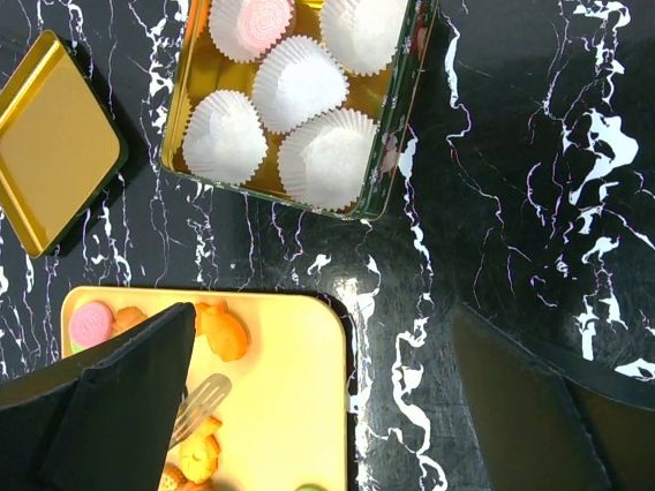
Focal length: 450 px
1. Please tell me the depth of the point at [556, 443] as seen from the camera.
About 8.1 centimetres
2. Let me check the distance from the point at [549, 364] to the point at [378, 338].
About 24.6 centimetres
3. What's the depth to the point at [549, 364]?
About 9.1 centimetres
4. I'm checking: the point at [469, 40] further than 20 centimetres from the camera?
Yes
